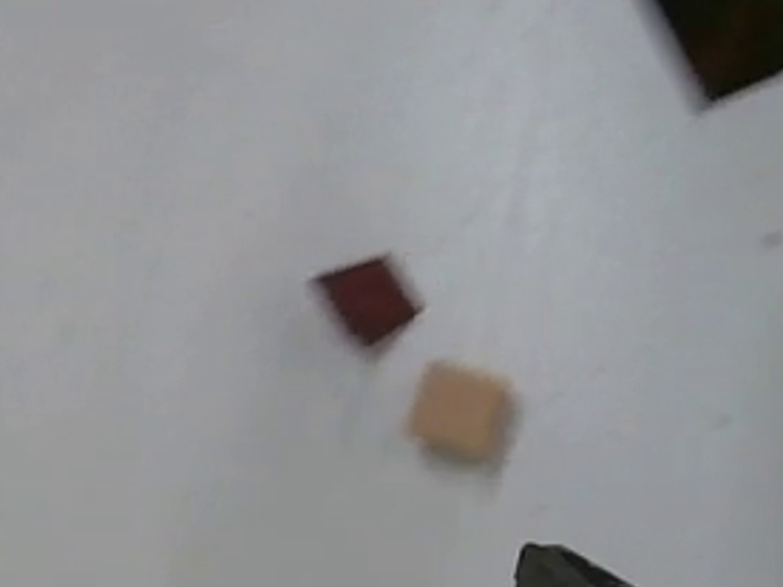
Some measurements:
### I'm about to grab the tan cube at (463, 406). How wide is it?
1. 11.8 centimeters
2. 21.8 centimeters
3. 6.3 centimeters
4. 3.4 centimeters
4

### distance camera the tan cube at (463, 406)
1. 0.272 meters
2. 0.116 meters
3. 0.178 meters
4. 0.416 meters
4

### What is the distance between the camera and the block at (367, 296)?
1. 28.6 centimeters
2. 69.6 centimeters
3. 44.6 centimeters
3

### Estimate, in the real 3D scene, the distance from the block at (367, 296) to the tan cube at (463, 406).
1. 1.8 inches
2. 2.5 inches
2

